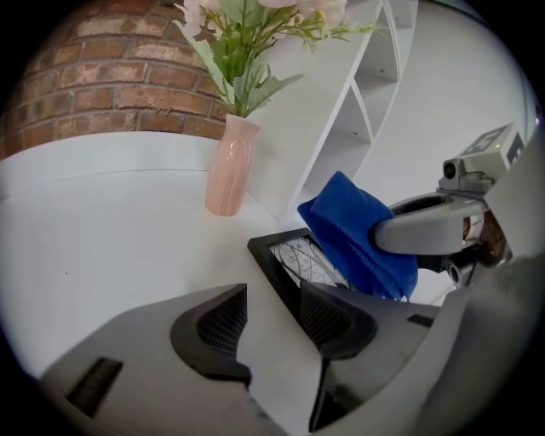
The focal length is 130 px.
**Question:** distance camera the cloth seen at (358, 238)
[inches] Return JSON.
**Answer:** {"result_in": 3.6}

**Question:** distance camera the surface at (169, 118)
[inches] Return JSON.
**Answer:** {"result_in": 8.7}

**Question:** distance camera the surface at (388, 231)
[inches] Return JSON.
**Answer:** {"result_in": 3.1}

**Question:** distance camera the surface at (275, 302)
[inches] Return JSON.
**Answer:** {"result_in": 4.2}

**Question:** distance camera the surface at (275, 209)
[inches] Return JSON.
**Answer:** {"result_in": 9.1}

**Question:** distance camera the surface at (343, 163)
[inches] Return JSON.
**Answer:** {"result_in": 14.1}

